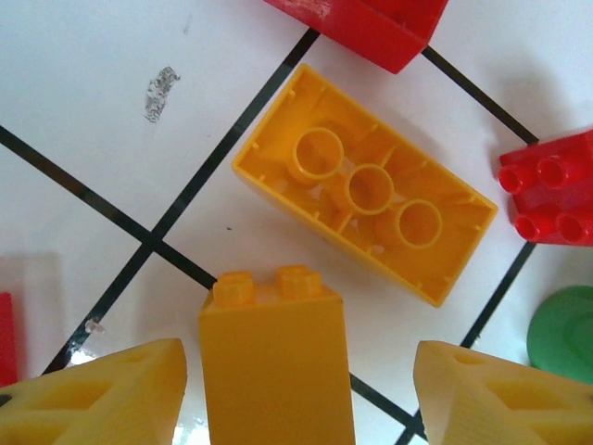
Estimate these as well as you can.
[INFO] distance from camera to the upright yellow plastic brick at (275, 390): 80 millimetres
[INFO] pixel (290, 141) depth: 95 millimetres
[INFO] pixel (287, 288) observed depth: 88 millimetres
